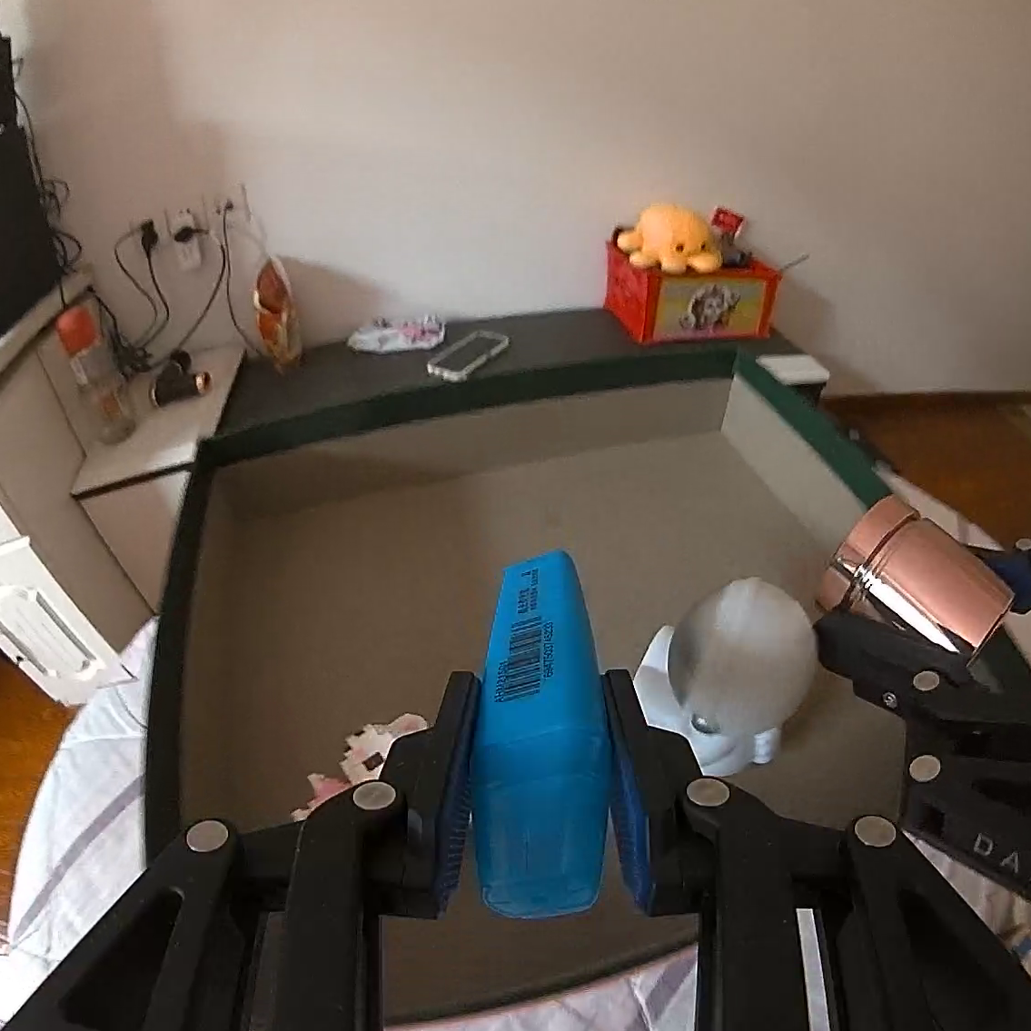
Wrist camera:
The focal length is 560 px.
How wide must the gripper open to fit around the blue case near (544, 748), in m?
Maybe 0.023 meters.

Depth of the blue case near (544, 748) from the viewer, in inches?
3.5 inches, roughly.

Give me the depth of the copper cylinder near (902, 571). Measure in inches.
The copper cylinder near (902, 571) sits about 5.0 inches away.

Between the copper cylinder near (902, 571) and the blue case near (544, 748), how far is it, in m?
It's about 0.108 meters.

